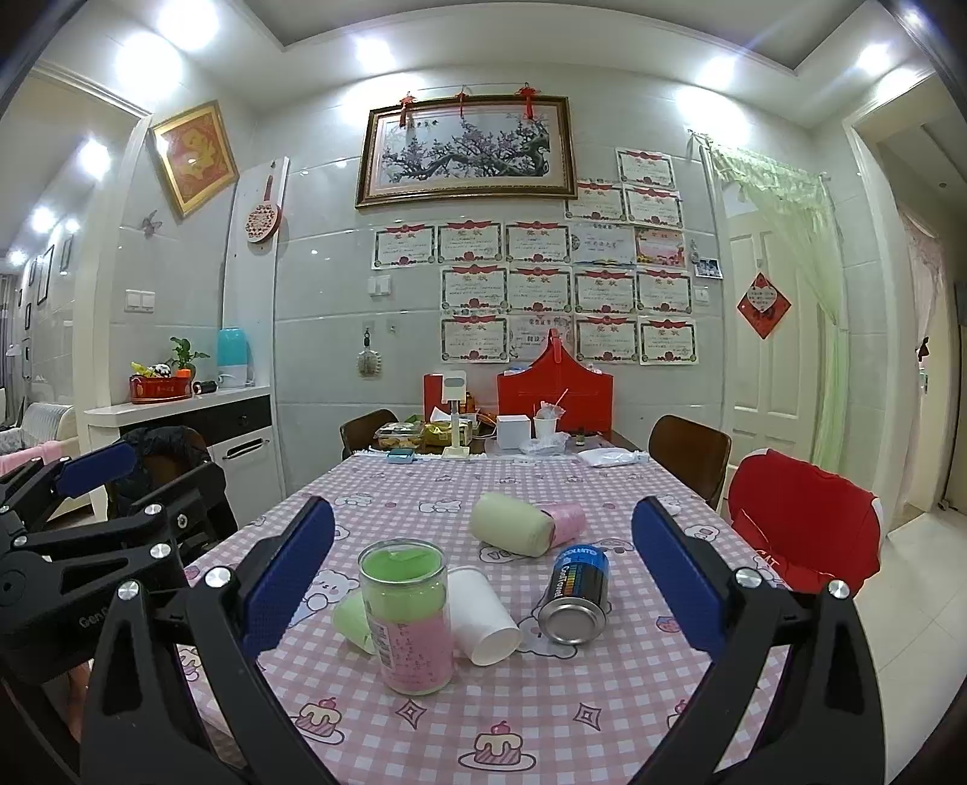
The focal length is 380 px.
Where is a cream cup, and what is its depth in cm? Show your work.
Pixel: (510, 523)
Endpoints: (502, 549), (522, 500)
Size in pixels = sqrt((522 - 502)^2 + (549 - 500)^2) = 53 px
Actual size: about 7.4 cm
Distance from the camera = focal length * actual size / size in pixels = 380 * 7.4 / 53 = 53.1 cm
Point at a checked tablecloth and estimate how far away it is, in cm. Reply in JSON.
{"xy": [544, 712], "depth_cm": 21.9}
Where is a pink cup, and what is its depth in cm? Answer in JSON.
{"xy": [567, 520], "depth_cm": 50.9}
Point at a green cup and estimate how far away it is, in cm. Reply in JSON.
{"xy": [354, 622], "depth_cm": 28.2}
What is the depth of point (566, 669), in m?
0.270
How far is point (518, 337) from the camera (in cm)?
148.7
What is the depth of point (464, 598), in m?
0.313
